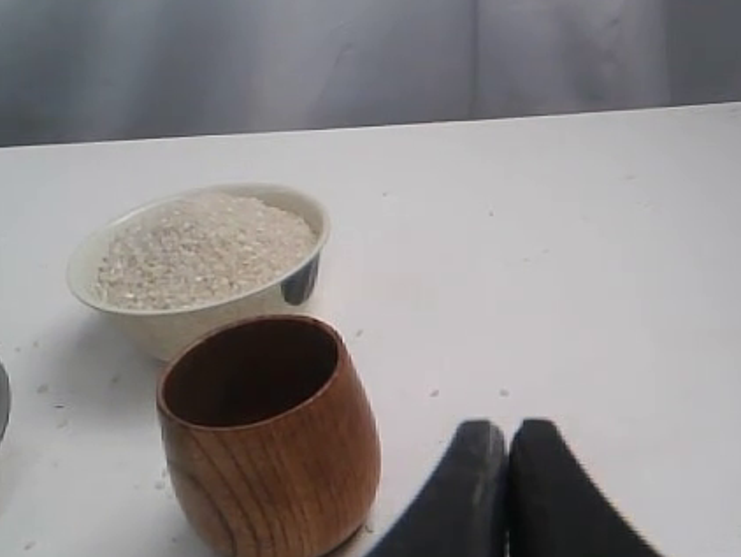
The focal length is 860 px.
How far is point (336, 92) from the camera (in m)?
0.857
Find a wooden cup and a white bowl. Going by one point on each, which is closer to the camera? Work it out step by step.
Wooden cup: pixel (306, 447), depth ≈ 29.4 cm
White bowl: pixel (162, 332), depth ≈ 39.8 cm
Comparison: 29.4 < 39.8
Closer to the camera: wooden cup
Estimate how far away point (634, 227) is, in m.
0.522
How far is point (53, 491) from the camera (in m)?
0.373
